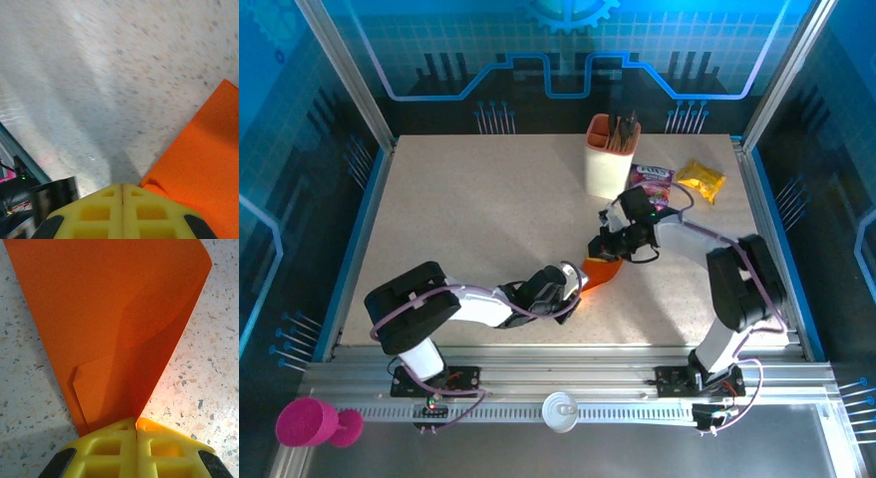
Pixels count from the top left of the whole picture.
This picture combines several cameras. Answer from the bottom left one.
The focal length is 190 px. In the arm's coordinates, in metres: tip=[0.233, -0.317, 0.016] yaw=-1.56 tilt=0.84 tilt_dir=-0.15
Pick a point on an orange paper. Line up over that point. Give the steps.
Orange paper: at (114, 313)
Where the gripper would land: (134, 429)
Offset right in the picture ≈ -0.013 m
Offset up in the picture ≈ 0.062 m
Picture right, in the arm's axes = (cos(yaw), sin(yaw)) = (cos(-1.56), sin(-1.56)) = (0.011, -1.000)
Picture up, in the arm's axes = (-sin(yaw), cos(yaw)) = (1.000, 0.011)
Move = offset right × picture right + offset up × picture up = -0.013 × (0.011, -1.000) + 0.062 × (1.000, 0.011) = (0.062, 0.014) m
Goal = tip + move = (0.233, -0.317) + (0.062, 0.014) = (0.295, -0.303) m
Distance to move = √(0.062² + 0.014²) = 0.064 m
Lined up to begin with (within 0.02 m)? 0.064 ≥ 0.02, so no
